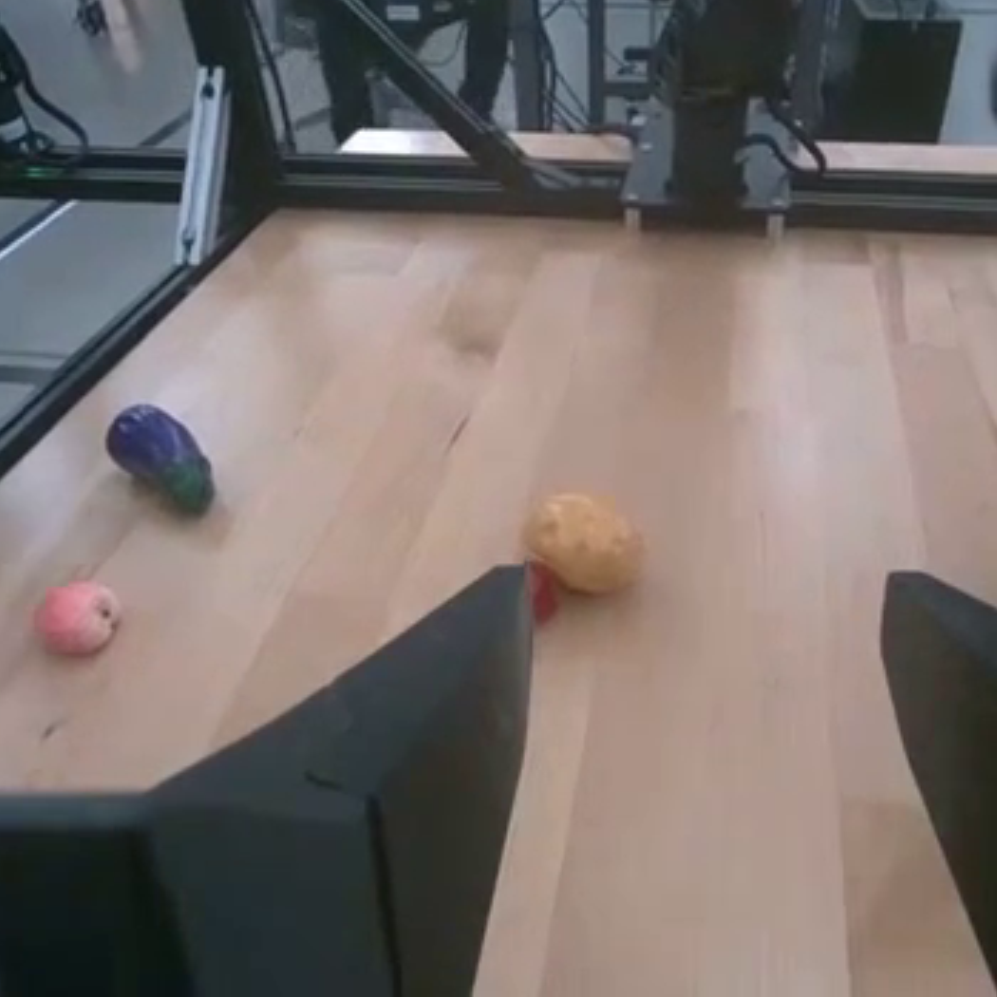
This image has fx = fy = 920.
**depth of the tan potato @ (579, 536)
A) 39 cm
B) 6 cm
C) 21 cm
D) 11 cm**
A) 39 cm

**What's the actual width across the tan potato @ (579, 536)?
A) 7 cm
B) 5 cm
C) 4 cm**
B) 5 cm

